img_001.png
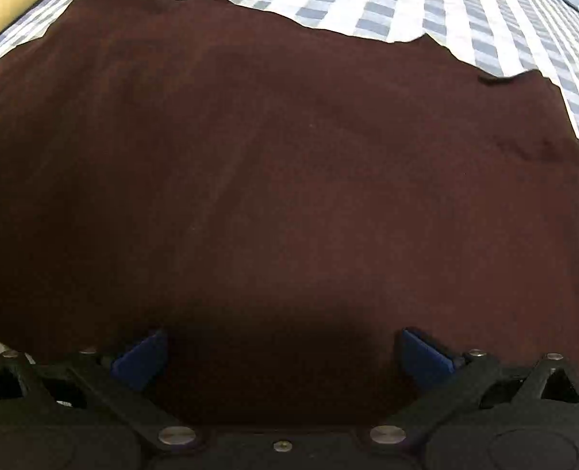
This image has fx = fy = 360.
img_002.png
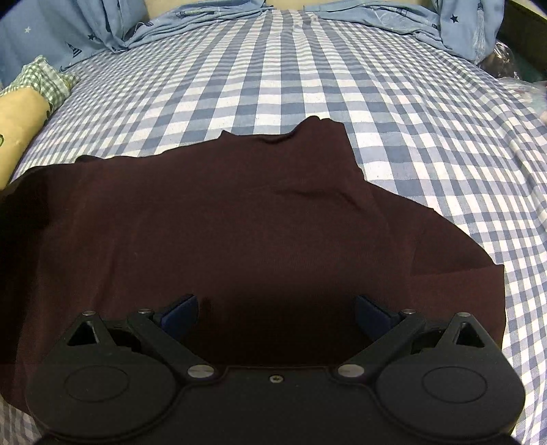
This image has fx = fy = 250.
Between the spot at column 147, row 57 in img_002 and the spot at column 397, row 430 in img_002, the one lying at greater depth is the spot at column 147, row 57 in img_002.
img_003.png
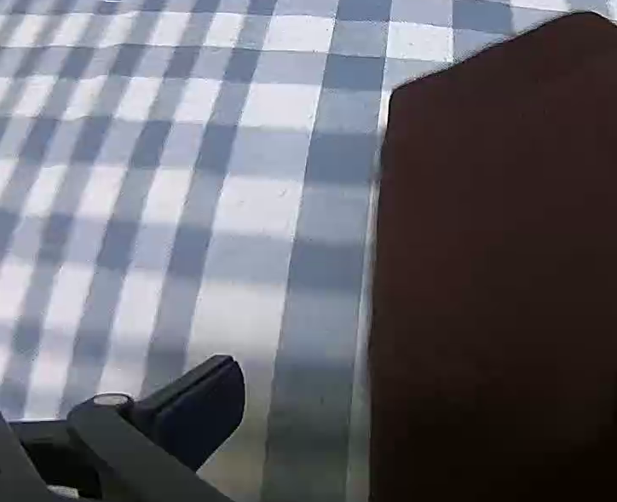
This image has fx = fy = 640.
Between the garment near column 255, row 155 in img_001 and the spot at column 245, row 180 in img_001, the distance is 1.9 centimeters.
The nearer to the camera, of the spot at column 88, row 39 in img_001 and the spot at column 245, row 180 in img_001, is the spot at column 245, row 180 in img_001.
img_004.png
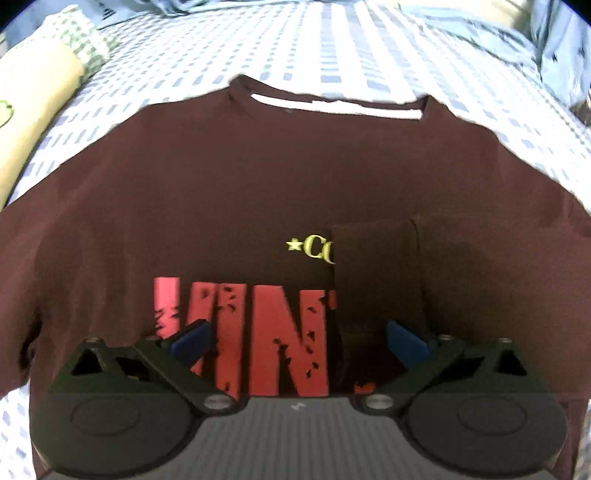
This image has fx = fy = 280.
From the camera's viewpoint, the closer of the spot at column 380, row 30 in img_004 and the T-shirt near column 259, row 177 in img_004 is the T-shirt near column 259, row 177 in img_004.
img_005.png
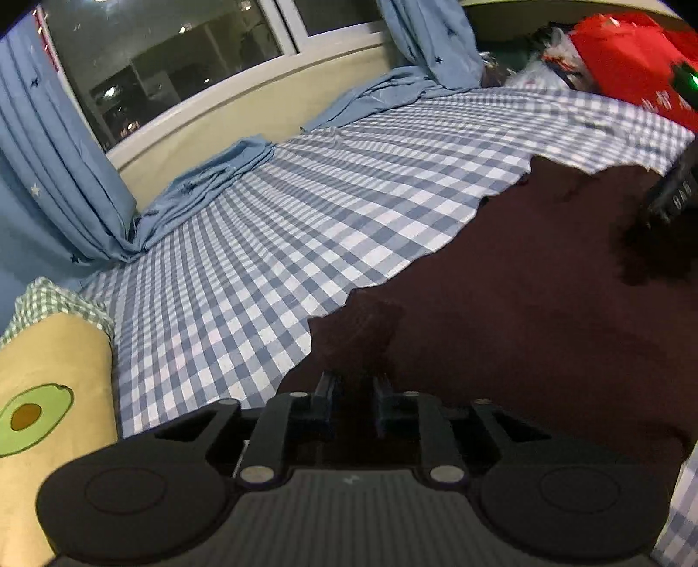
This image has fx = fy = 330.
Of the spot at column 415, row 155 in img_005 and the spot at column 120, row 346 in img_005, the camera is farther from the spot at column 415, row 155 in img_005.
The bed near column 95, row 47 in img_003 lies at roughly 30.9 centimeters from the camera.
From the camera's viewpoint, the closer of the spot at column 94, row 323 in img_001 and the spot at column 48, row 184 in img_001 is the spot at column 94, row 323 in img_001.
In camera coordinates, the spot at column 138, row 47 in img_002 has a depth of 60.7 centimeters.
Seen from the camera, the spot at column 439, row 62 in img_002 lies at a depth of 44.8 centimeters.
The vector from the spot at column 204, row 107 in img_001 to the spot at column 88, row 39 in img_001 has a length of 18.0 centimeters.
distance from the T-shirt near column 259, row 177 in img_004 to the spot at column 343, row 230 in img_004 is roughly 7.9 centimeters
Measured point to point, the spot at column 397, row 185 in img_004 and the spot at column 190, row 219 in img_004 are 16.7 centimeters apart.
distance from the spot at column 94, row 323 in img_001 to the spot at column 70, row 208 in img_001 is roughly 7.4 centimeters
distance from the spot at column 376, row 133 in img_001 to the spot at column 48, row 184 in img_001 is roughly 21.4 centimeters
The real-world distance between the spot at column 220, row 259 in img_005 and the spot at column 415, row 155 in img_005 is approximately 40.4 centimeters.
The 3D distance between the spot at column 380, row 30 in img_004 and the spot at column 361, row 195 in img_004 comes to 51.6 centimeters.
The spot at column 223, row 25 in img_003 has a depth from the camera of 31.2 centimeters.
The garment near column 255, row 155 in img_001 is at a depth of 20.5 centimeters.
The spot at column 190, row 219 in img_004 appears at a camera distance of 19.4 centimeters.
